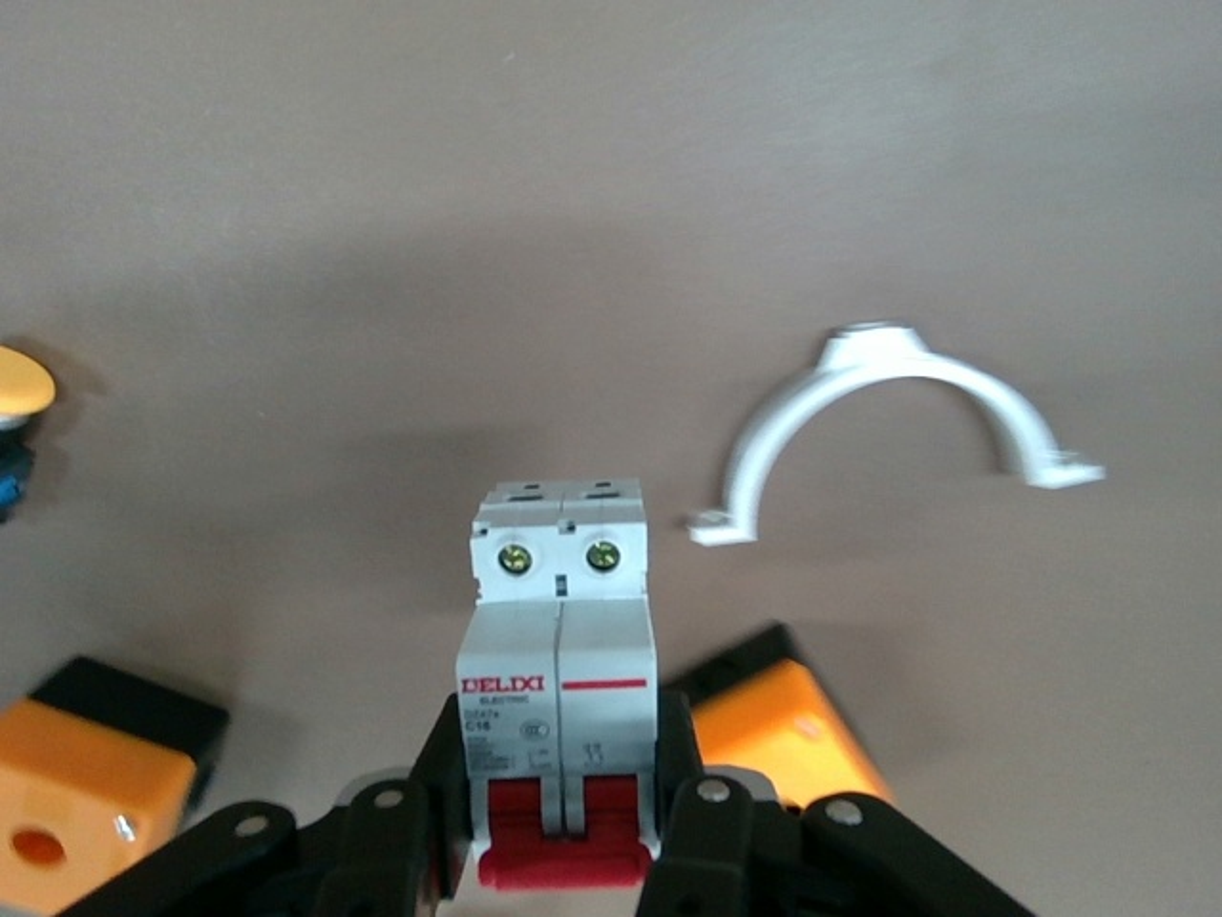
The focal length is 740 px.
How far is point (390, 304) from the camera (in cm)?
28.0
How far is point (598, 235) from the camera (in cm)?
26.9
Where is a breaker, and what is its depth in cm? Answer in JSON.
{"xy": [558, 658], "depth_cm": 13.5}
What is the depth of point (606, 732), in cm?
13.6
